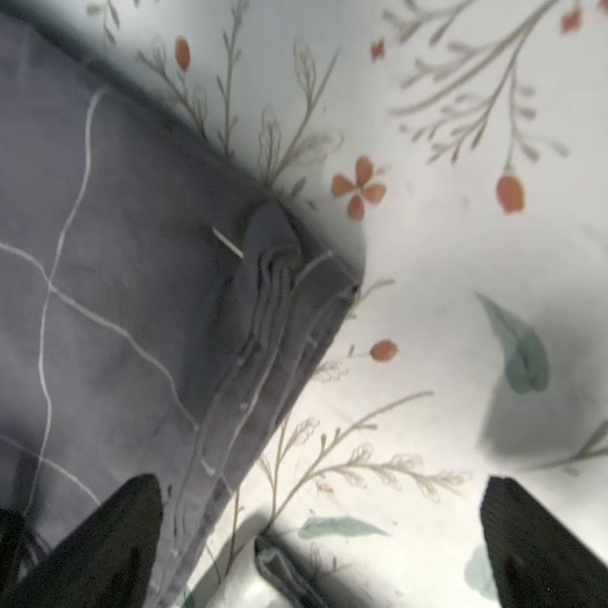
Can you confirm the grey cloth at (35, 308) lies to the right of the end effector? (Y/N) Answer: N.
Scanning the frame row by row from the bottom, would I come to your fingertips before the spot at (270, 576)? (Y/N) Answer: N.
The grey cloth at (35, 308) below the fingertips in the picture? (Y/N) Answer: N.
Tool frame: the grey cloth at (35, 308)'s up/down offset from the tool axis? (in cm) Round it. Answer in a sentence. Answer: In the end effector frame, the vertical misalignment between the approach axis and the grey cloth at (35, 308) is 2 centimeters up.
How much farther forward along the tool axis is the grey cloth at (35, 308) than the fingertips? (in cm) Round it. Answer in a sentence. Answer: The approach-axis offset between the TCP and the grey cloth at (35, 308) is 5 centimeters.
